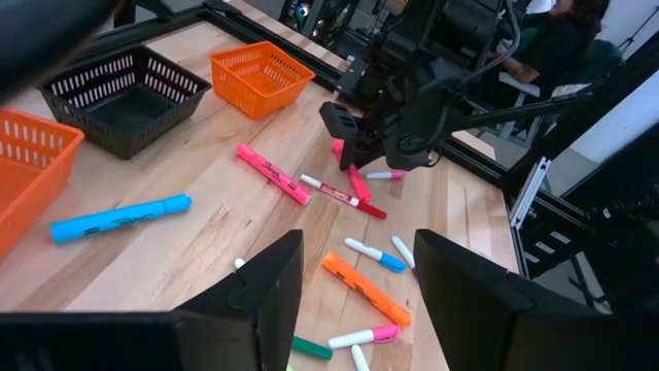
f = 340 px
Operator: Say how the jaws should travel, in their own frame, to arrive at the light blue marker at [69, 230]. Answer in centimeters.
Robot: 23.8 left / 7.6 down / 15.9 forward
